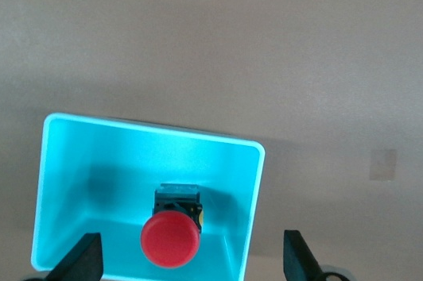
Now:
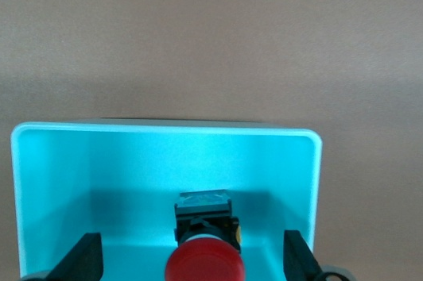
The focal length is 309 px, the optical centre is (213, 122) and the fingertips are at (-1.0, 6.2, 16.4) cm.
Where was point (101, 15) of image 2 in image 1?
[117, 37]
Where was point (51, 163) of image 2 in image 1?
[66, 145]
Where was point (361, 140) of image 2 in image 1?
[309, 159]
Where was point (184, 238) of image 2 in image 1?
[159, 212]
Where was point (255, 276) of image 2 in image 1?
[212, 255]
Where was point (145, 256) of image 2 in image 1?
[129, 232]
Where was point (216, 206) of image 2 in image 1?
[187, 195]
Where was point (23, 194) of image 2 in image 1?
[46, 169]
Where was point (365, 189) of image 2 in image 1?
[308, 198]
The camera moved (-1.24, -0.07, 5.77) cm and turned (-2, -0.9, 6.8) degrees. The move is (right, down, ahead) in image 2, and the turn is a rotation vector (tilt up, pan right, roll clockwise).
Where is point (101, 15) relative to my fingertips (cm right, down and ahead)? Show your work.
Match in image 1: (117, 37)
Lens distortion: small
Without the rotation = (117, 37) rotated by (2, 0.9, -6.8) degrees = (111, 38)
Disparity in y = 38 - 15 = 23 px
Pixels from centre = 38 - 122 = -84 px
Depth = (focal length · move down - pixels from centre · move ahead) / disparity = (309 · (-0.07) - (-84) · 5.77) / 23 = (-21.63 - (-484.68)) / 23 = 463.05 / 23 = 20.1 cm
Right of the camera = (x - centre x) · depth / focal length = (101 - 213) · 20.1 / 309 = -7.3 cm
Down from the camera = (y - centre y) · depth / focal length = (15 - 122) · 20.1 / 309 = -7.0 cm
Offset = (right, down, depth) - fingertips = (-7.3, -7.0, 20.1) - (-1.0, 6.2, 16.4) = (-6.3, -13.2, 3.7) cm
Between the fingers? no
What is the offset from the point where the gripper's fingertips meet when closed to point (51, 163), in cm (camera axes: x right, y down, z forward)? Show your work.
Match in image 1: (66, 145)
Lens distortion: small
Without the rotation = (66, 145) rotated by (2, 0.9, -6.8) degrees = (75, 151)
Disparity in x = 75 - 51 = 24 px
Pixels from centre = 75 - 213 = -138 px
Depth = (focal length · move right - pixels from centre · move ahead) / disparity = (309 · (-1.24) - (-138) · 5.77) / 24 = (-383.16 - (-796.26)) / 24 = 413.1 / 24 = 17.2 cm
Right of the camera = (x - centre x) · depth / focal length = (51 - 213) · 17.2 / 309 = -9.0 cm
Down from the camera = (y - centre y) · depth / focal length = (163 - 122) · 17.2 / 309 = 2.3 cm
Offset = (right, down, depth) - fingertips = (-9.0, 2.3, 17.2) - (-1.0, 6.2, 16.4) = (-8.0, -3.9, 0.8) cm
Between the fingers? no
